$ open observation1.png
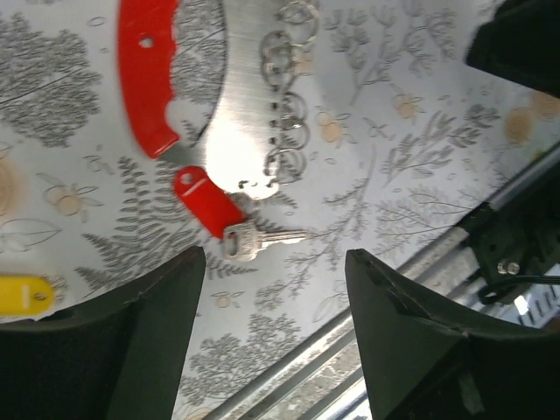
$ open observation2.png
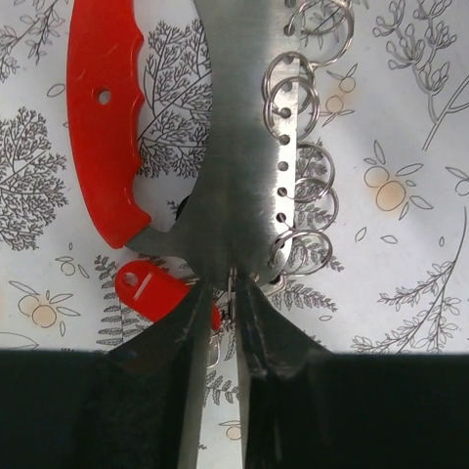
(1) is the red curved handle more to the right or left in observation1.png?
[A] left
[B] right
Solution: A
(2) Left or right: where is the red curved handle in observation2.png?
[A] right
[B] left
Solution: B
